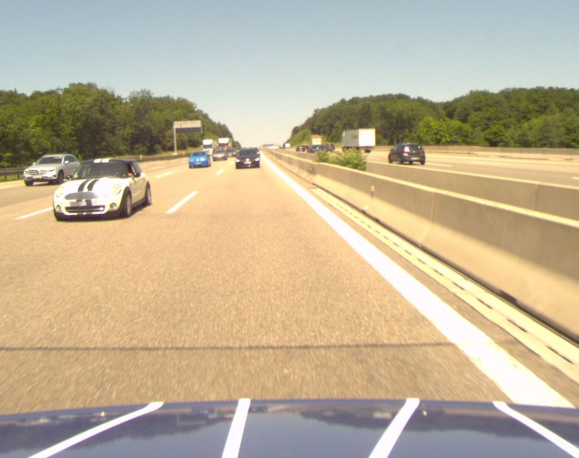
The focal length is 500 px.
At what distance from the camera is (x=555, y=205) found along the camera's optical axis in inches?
291

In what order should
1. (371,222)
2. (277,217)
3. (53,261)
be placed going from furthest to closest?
(277,217) > (371,222) > (53,261)

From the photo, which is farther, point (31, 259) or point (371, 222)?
point (371, 222)

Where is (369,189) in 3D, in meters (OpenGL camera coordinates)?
(1.64, 0.88, -10.86)

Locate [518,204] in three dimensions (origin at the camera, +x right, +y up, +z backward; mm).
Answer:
(3591, 442, -8358)

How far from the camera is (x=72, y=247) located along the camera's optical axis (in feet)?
27.9

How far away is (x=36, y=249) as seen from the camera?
27.5 feet

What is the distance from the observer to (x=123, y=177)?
41.7 ft

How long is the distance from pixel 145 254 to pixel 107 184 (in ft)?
13.9

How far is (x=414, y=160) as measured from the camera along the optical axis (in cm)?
3178

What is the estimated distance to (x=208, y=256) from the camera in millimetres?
7731

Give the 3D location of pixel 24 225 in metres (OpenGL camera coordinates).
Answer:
(-6.26, 0.08, -11.23)

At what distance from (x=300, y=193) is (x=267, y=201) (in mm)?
1418

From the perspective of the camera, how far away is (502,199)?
8822 millimetres

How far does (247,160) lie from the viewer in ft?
115

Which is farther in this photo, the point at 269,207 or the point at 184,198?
the point at 184,198

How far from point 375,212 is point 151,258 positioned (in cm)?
454

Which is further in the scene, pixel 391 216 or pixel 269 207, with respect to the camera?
pixel 269 207

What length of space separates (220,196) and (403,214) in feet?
30.3

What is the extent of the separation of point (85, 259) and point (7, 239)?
9.93 ft

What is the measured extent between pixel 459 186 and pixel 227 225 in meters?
4.86

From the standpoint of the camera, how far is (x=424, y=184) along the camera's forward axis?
12.6m

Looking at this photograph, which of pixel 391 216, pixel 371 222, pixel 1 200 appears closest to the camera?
pixel 391 216
